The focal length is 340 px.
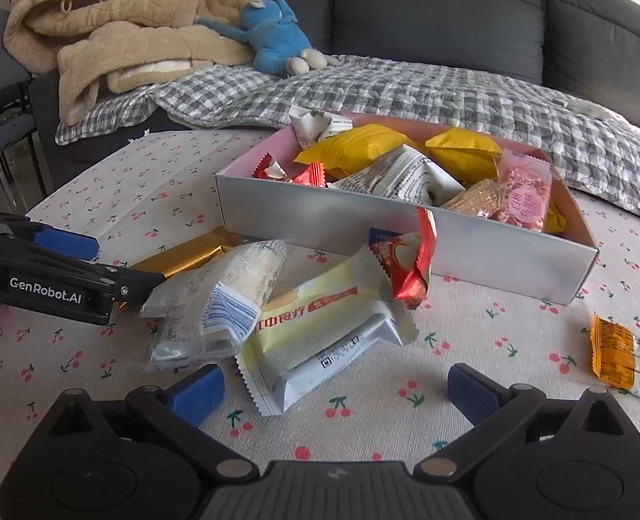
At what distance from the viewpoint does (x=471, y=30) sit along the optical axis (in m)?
0.66

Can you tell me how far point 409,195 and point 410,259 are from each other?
84 millimetres

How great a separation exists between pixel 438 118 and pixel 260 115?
228mm

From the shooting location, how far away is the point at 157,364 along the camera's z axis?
139 mm

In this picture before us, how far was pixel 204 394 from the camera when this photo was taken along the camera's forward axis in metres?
0.11

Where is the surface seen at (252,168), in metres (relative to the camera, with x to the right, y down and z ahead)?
(-0.054, -0.073, 0.266)

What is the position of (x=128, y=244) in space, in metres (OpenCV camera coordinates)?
(-0.159, -0.015, 0.257)

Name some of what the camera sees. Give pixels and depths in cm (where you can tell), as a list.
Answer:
- pale wrapped snack [324, 333]: 14.8 cm
- box [385, 223]: 19.7 cm
- orange packet [629, 361]

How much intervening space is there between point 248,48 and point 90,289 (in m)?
0.84

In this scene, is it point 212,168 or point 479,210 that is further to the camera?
point 212,168

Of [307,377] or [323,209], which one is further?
[323,209]

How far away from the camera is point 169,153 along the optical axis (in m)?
0.42

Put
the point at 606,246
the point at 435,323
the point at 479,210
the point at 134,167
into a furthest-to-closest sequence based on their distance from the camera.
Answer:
the point at 134,167
the point at 606,246
the point at 479,210
the point at 435,323

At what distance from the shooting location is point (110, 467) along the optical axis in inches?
1.87

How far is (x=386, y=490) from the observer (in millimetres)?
47

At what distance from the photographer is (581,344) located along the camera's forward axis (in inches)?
6.06

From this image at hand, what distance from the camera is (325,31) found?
0.81 m

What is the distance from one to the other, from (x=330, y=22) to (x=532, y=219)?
88.1 cm
